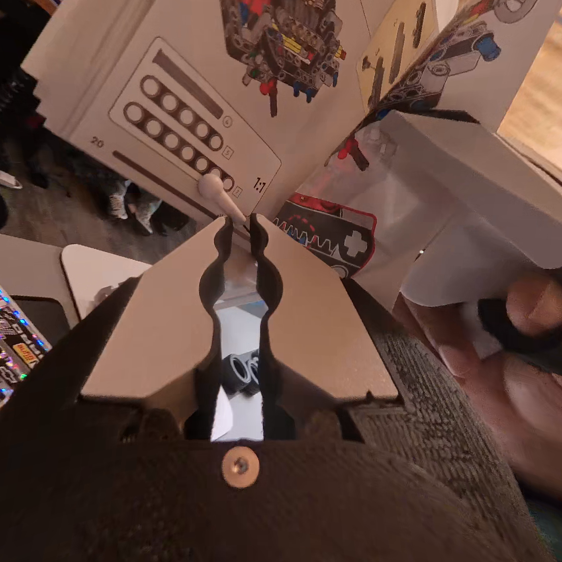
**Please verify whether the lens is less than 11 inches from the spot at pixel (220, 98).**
yep

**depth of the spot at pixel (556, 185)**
10.0 centimetres

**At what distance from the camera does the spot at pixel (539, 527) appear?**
16.6 centimetres

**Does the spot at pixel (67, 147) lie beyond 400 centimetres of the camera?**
nope

